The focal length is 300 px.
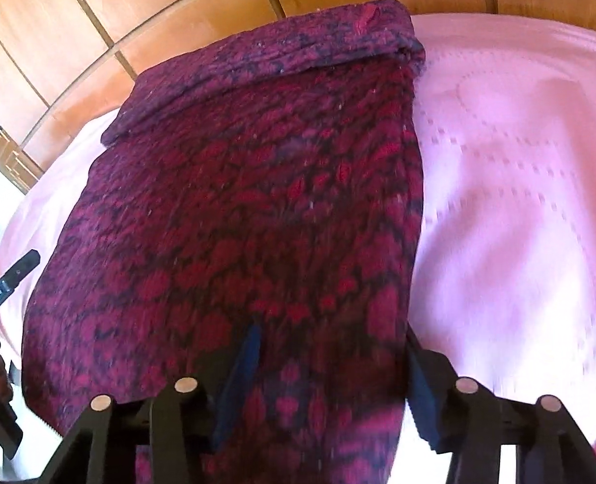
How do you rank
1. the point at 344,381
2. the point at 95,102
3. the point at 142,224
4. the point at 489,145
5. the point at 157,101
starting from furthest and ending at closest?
the point at 95,102 > the point at 157,101 > the point at 142,224 > the point at 489,145 > the point at 344,381

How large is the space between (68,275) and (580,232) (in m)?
0.344

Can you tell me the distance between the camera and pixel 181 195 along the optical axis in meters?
0.189

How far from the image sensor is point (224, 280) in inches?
5.32

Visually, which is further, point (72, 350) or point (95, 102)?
point (95, 102)

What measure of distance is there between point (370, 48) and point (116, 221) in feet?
0.786

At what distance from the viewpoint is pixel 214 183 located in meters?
0.182

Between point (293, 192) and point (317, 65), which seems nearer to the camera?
point (293, 192)

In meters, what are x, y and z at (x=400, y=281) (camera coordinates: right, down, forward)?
(0.037, 0.014, 0.105)

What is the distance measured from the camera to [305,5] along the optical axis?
40.1 centimetres

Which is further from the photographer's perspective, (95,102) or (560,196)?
(95,102)

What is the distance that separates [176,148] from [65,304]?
0.156 m

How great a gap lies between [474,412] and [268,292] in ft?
0.295

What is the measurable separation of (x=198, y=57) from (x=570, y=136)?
36.2cm

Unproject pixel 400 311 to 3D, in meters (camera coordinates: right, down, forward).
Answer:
(0.036, 0.024, 0.101)

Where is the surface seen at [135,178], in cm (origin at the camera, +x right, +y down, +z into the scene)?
(-14.5, -5.7, 23.9)

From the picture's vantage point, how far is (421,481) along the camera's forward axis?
76mm

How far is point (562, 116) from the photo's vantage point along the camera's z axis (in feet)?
0.440

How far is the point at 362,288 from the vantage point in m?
0.107

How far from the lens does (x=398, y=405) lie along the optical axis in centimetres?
8.6

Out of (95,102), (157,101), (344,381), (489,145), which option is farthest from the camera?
(95,102)

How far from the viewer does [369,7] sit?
22.8cm

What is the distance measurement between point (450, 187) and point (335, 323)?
0.087m
